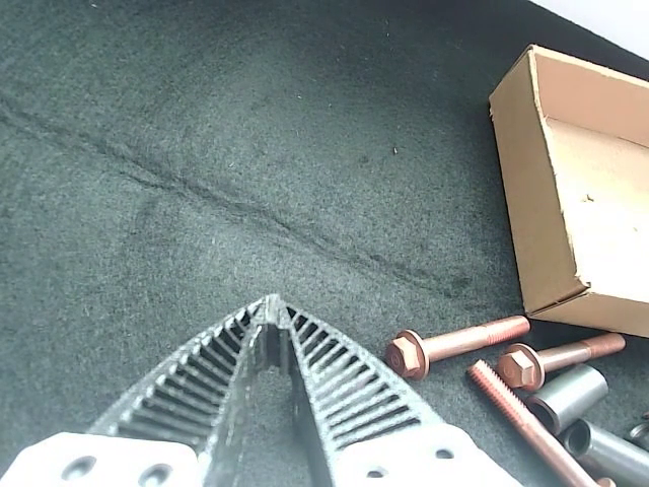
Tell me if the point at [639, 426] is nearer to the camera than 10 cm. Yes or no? no
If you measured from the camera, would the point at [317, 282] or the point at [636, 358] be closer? the point at [317, 282]
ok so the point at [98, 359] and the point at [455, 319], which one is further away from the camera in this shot the point at [455, 319]
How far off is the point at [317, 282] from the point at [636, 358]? 16.3 cm
